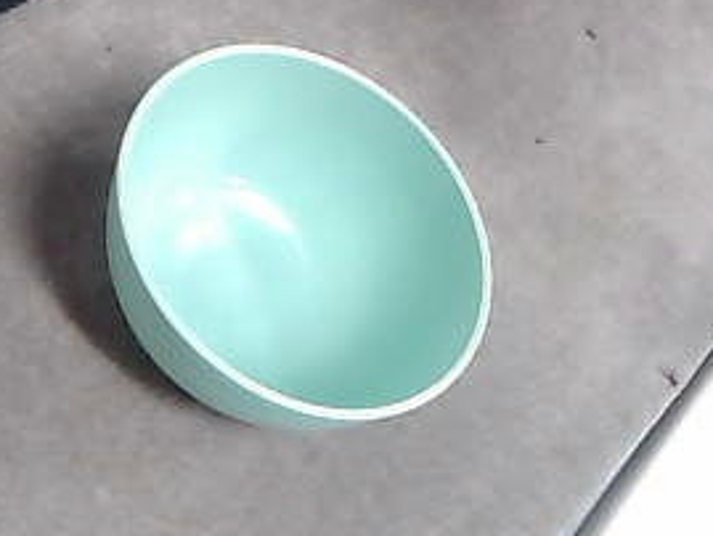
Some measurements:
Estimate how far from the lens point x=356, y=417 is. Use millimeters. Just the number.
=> 322
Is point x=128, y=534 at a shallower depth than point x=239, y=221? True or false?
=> true
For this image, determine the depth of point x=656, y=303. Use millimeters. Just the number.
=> 486
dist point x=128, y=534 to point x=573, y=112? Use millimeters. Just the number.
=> 274
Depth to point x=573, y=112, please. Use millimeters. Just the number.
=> 514
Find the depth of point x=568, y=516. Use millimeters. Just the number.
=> 417
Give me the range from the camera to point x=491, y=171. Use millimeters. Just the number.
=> 475
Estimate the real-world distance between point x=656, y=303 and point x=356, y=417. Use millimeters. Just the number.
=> 203
